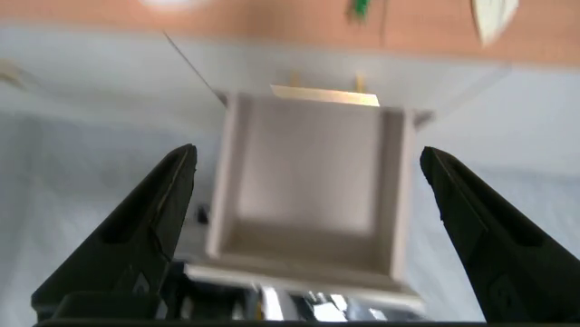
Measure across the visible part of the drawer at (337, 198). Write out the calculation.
Real size: about 35.3 cm
Opposite edges: (216, 182), (406, 208)
Size in the image = sqrt((406 - 216)^2 + (208 - 182)^2) = 192 px
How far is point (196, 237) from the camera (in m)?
0.80
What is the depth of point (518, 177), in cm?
95.2
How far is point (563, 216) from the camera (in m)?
0.94
